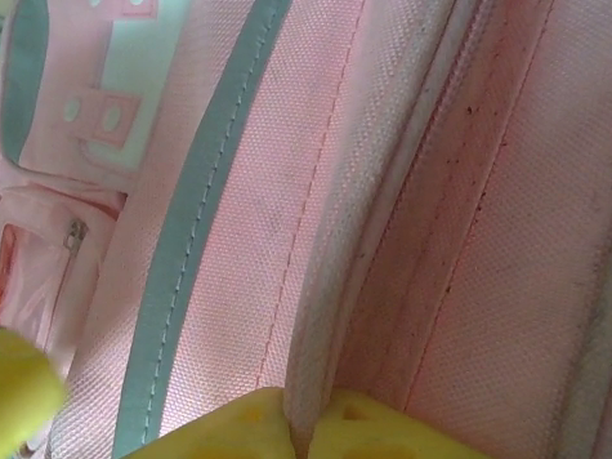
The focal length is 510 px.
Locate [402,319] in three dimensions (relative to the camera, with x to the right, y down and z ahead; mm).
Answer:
(16, 15, 87)

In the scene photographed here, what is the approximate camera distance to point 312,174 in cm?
10.6

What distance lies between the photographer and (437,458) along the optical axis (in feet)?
0.217

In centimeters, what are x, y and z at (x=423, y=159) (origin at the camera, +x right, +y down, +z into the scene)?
(1.9, -1.2, 8.4)

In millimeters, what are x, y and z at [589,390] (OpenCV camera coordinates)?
(41, 23, 74)

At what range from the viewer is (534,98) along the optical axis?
8.5 cm

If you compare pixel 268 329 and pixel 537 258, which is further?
pixel 268 329

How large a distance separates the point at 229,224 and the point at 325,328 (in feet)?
0.132

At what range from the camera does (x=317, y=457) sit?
0.066 meters

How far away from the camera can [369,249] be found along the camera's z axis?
8.2 centimetres

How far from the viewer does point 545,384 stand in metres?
0.075

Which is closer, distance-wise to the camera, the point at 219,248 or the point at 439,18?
the point at 439,18

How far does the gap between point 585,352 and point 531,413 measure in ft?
0.039

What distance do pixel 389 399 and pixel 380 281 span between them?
20mm

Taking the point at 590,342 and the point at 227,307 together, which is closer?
the point at 590,342

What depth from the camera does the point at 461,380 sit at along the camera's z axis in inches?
3.19

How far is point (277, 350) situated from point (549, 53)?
2.89 inches

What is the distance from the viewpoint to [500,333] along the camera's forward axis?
8.0 cm

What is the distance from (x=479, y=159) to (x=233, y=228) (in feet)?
0.174

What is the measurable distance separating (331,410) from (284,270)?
34 mm

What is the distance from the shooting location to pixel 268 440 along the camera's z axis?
0.071 meters
